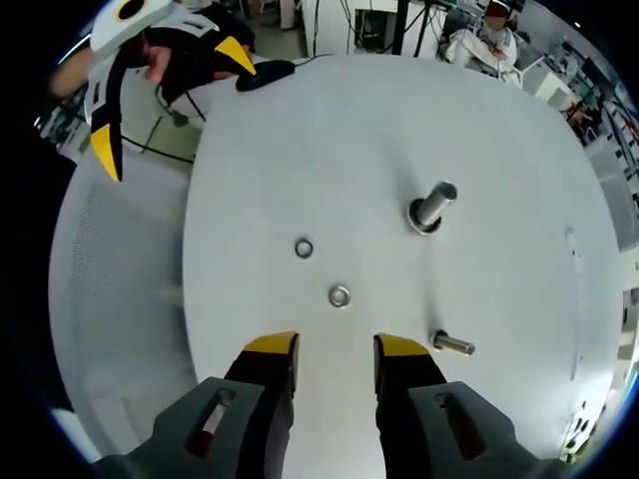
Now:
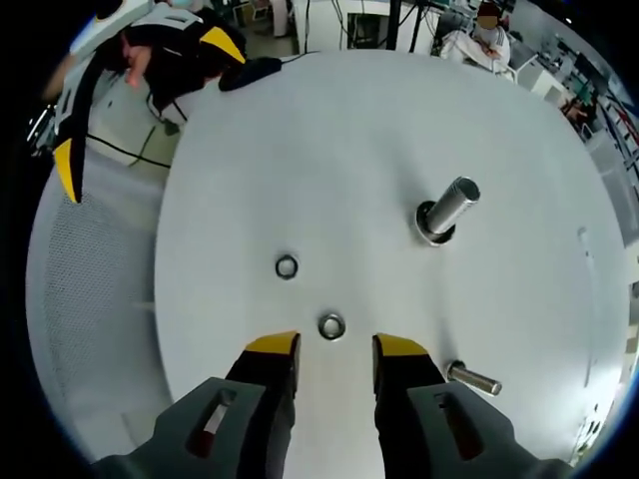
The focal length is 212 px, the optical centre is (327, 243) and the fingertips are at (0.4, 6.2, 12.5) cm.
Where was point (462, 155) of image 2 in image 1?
[455, 155]
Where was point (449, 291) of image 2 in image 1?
[435, 273]
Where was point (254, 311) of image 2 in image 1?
[273, 293]
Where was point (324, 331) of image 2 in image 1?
[333, 300]
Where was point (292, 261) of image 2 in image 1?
[308, 244]
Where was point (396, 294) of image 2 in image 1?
[391, 274]
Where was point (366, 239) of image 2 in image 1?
[368, 227]
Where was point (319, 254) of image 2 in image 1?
[330, 239]
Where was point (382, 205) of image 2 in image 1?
[382, 200]
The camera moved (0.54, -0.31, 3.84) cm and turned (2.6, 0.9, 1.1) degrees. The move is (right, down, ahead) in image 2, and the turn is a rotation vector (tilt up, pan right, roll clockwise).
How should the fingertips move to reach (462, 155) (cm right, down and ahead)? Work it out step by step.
Same point in image 1: (455, 155)
Lens distortion: too large to triangulate
Estimated depth ≈ 18.3 cm
Right of the camera ≈ 14.7 cm
Down from the camera ≈ -9.6 cm
From the fingertips = (right, down, depth) − fingertips = (14.7, -9.6, 18.3) − (0.4, 6.2, 12.5) = (14.3, -15.8, 5.8) cm
Between the fingers? no
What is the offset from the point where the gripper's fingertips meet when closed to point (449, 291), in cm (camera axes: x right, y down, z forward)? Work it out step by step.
Same point in image 1: (435, 273)
Lens distortion: too large to triangulate
Estimated depth ≈ 14.2 cm
Right of the camera ≈ 9.4 cm
Down from the camera ≈ 3.8 cm
From the fingertips = (right, down, depth) − fingertips = (9.4, 3.8, 14.2) − (0.4, 6.2, 12.5) = (9.0, -2.4, 1.7) cm
Between the fingers? no
